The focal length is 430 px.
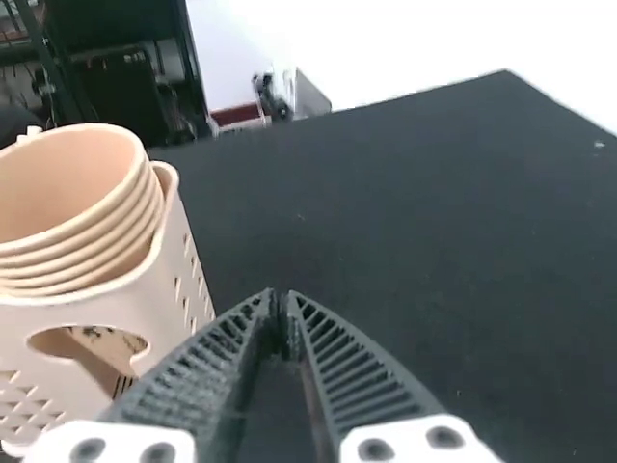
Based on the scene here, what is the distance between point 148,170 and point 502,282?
27.9cm

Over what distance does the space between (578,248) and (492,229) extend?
0.069 meters

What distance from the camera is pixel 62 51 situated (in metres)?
1.311

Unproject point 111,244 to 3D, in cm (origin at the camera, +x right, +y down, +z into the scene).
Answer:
(-7.6, 0.5, 16.0)

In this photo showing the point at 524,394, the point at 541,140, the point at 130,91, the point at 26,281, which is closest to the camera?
the point at 26,281

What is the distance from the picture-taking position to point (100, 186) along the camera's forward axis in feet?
0.678

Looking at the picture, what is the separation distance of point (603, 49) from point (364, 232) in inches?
13.93

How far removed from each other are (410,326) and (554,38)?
429mm

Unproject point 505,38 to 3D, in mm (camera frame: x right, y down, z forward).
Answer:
(255, -264, 594)

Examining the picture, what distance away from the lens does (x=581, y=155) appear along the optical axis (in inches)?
17.66

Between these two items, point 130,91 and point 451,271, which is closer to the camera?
point 451,271

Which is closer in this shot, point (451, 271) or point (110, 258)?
point (110, 258)

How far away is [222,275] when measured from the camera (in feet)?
1.184

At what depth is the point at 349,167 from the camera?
0.454 metres

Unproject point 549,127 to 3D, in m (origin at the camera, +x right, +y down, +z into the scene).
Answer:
(0.257, -0.116, 0.487)

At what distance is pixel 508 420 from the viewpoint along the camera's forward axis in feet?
0.890

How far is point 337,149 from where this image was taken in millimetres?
477

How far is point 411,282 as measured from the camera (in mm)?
348

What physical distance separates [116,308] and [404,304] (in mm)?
221

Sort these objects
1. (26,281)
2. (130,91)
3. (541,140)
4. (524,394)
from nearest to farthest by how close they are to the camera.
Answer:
(26,281)
(524,394)
(541,140)
(130,91)

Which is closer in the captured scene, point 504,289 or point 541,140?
point 504,289

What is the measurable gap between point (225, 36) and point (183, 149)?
3.986 ft

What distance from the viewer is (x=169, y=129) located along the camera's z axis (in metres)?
1.548
